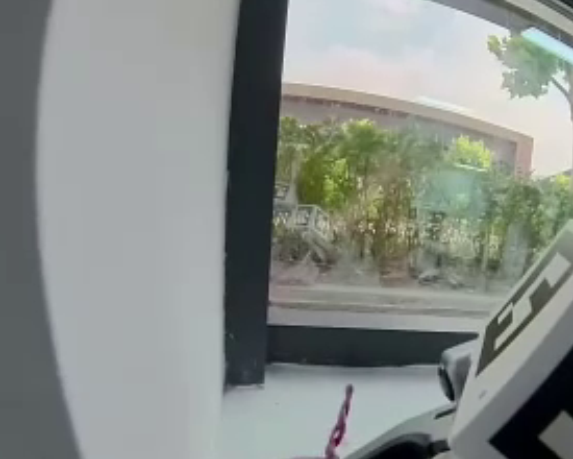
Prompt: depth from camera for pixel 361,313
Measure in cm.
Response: It's roughly 41.1 cm from the lens.

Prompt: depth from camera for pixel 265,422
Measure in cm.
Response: It's roughly 24.7 cm from the lens.

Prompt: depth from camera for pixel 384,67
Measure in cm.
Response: It's roughly 43.9 cm from the lens.

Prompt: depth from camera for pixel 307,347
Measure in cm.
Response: It's roughly 35.2 cm from the lens.

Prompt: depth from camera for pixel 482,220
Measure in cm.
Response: It's roughly 46.0 cm from the lens.

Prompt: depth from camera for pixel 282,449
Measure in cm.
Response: It's roughly 21.3 cm from the lens.

